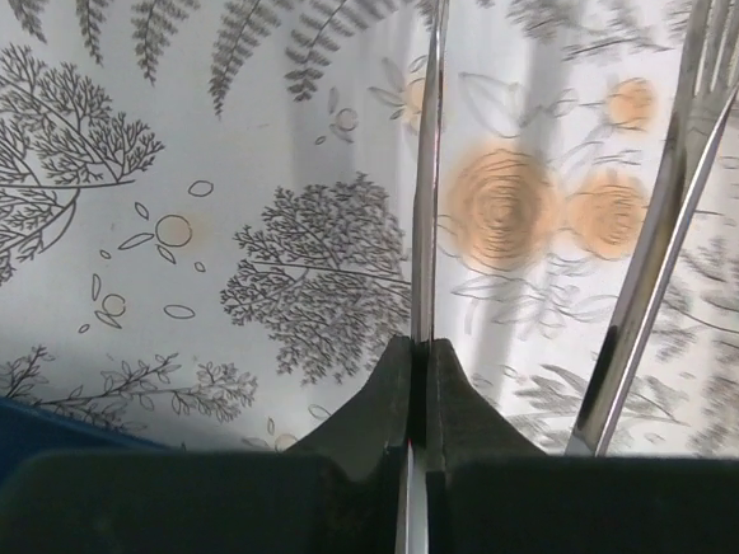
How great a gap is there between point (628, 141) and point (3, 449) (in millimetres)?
213

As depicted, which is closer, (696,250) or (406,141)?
(406,141)

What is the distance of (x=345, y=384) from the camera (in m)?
0.176

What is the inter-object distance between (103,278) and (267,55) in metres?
0.077

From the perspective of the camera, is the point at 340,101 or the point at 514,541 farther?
the point at 340,101

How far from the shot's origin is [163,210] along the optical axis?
159mm

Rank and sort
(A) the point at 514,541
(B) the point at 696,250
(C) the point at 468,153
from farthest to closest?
(B) the point at 696,250 → (C) the point at 468,153 → (A) the point at 514,541

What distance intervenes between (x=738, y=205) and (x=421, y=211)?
12.7cm

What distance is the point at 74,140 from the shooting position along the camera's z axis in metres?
0.153

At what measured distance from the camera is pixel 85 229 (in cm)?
15.7

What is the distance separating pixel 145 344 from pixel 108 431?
0.027 m

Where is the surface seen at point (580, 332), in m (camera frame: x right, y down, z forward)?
(0.076, 0.020, 0.190)

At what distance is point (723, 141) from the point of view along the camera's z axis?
0.625ft

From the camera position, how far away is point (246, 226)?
0.164 meters

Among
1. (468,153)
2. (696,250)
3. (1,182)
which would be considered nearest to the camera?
(1,182)

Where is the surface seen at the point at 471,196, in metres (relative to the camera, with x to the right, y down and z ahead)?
(0.033, -0.026, 0.175)

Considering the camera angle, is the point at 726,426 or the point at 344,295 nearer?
the point at 344,295

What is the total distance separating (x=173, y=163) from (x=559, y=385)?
0.145m

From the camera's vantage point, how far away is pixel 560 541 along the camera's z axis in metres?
0.029

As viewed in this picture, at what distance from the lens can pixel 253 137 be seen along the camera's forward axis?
0.161m

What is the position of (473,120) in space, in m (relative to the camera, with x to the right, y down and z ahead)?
(0.034, -0.050, 0.172)

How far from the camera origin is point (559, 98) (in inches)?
6.93

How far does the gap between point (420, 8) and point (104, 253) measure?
0.378 feet
